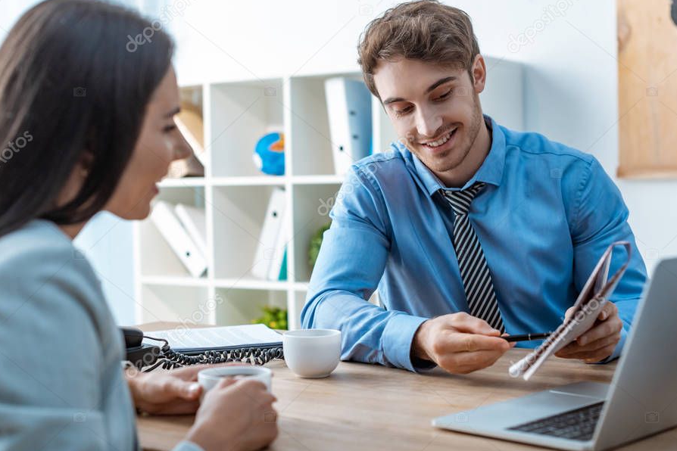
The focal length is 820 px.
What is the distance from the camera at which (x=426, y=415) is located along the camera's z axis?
106cm

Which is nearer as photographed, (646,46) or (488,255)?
(488,255)

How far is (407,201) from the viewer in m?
1.72

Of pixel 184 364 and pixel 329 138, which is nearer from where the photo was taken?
pixel 184 364

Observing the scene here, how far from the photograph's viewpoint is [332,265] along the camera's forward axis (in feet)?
5.33

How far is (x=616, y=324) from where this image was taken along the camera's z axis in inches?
50.1

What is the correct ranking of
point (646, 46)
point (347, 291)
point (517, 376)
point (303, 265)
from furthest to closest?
point (303, 265), point (646, 46), point (347, 291), point (517, 376)

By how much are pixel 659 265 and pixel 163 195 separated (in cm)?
283

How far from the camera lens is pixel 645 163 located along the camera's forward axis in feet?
8.55

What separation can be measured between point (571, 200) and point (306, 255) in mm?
1567

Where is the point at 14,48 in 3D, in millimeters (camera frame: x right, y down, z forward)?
(-359, -197, 896)

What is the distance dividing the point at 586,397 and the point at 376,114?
5.74ft

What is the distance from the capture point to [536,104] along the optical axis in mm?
2813

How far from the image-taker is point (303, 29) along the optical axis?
3.31m

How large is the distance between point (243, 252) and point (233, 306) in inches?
8.9

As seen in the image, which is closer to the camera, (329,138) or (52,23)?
(52,23)

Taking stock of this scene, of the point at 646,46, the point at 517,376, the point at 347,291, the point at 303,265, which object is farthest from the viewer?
the point at 303,265

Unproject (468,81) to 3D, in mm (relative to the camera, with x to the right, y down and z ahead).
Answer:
(281, -312, 1766)

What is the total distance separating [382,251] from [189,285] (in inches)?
73.8

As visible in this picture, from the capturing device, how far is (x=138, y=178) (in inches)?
38.5

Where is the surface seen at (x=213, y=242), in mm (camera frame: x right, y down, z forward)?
(-494, 67, 3228)

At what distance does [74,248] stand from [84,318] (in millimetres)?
76

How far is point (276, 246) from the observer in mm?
3174
